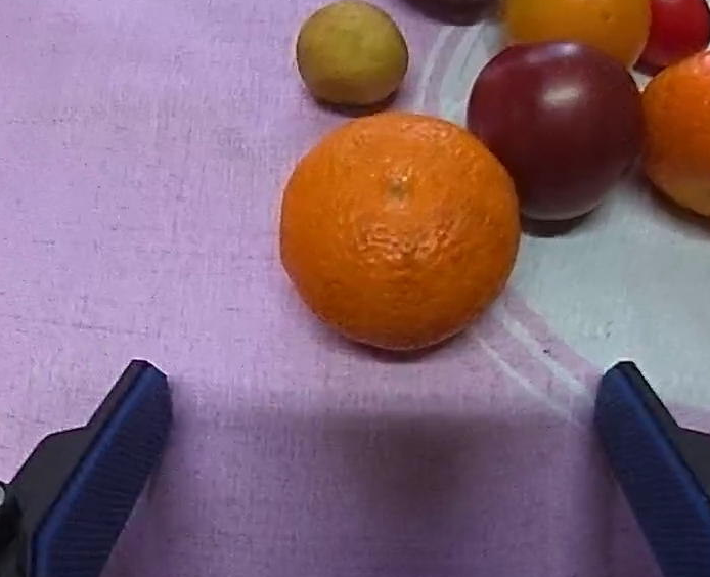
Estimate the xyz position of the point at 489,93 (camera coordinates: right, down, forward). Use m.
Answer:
(0.027, -0.039, 0.120)

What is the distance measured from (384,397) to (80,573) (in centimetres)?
6.7

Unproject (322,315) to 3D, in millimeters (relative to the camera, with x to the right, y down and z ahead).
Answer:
(-6, 5, 112)

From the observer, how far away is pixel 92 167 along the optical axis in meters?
0.145

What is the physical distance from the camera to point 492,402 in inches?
4.79

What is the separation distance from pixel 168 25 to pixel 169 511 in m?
0.131

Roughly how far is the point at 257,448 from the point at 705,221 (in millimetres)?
116

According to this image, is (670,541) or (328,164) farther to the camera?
(328,164)

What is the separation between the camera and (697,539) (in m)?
0.069

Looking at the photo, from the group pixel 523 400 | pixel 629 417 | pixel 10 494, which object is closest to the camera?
pixel 10 494

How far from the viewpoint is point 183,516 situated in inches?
4.44

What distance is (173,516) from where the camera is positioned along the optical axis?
0.113 m

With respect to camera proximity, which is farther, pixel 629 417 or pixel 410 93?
pixel 410 93

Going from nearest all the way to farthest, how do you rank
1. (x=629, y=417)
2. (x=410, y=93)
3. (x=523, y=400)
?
(x=629, y=417), (x=523, y=400), (x=410, y=93)

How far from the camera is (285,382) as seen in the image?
0.124m

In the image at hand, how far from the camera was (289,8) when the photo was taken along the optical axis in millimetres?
167

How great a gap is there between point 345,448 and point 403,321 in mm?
30

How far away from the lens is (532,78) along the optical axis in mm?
115

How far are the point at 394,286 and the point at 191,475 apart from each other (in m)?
0.055

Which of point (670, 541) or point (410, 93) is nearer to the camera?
point (670, 541)

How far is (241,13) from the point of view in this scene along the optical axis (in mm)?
167

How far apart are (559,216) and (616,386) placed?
3.9 centimetres

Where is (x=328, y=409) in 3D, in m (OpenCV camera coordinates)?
(-0.005, 0.024, 0.122)
